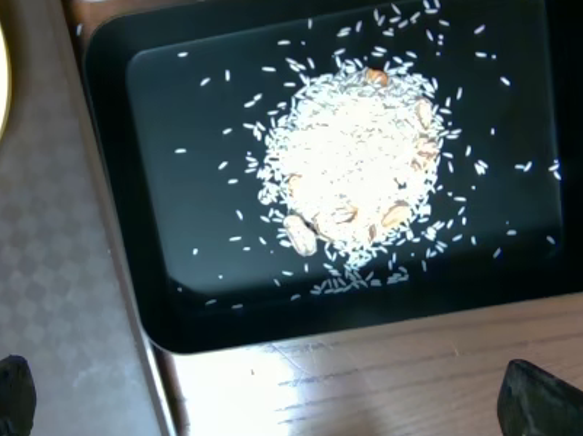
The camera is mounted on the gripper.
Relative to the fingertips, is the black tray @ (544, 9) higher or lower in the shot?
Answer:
higher
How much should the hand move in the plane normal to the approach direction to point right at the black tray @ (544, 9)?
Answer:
16.2 cm right; 7.4 cm up
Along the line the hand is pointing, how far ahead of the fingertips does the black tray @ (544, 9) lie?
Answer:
22.6 cm
